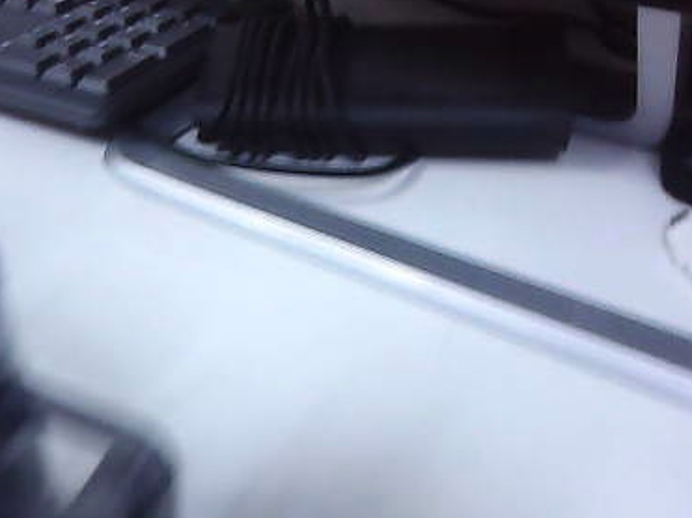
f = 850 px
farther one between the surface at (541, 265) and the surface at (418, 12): The surface at (418, 12).
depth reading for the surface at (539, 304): 27 cm.
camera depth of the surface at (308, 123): 33 cm.
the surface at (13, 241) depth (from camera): 30 cm.
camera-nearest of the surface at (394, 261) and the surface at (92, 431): The surface at (92, 431).
